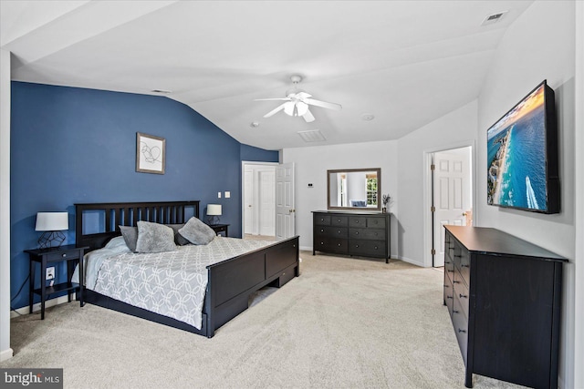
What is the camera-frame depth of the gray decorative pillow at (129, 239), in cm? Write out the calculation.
Edge pixels: (133, 226), (133, 252)
True span across the line of sight ≈ 32.1 cm
Span in pixels = 252 - 226 = 26 px
Focal length ≈ 290 px
Depth = focal length · true span / span in pixels = 290 · 32.1 / 26 = 358.0 cm
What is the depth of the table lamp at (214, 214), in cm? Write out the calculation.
Edge pixels: (214, 203), (214, 224)
True span across the line of sight ≈ 36.3 cm
Span in pixels = 224 - 203 = 21 px
Depth = focal length · true span / span in pixels = 290 · 36.3 / 21 = 501.3 cm
